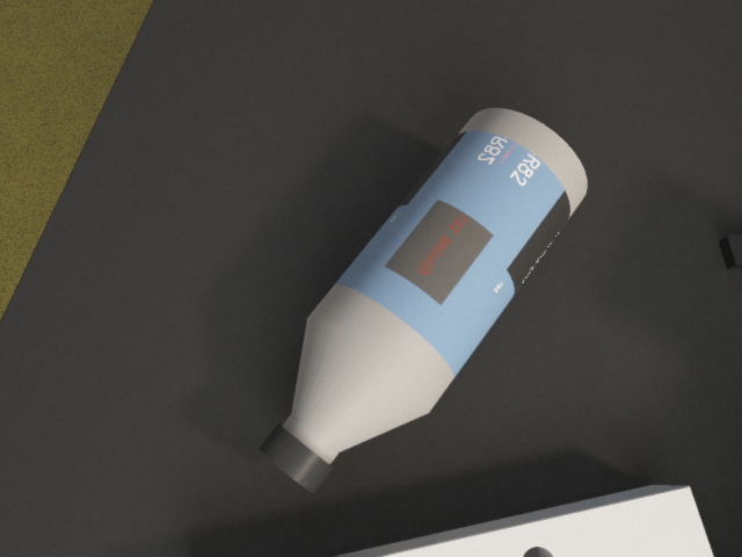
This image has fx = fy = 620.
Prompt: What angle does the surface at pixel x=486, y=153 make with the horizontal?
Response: about 21 deg

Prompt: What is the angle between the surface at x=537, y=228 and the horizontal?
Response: about 48 deg

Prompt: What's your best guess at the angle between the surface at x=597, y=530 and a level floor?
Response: about 0 deg

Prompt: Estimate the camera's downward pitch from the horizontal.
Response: about 72 deg

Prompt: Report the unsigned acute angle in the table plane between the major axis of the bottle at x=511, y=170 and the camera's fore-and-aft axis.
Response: about 35 deg

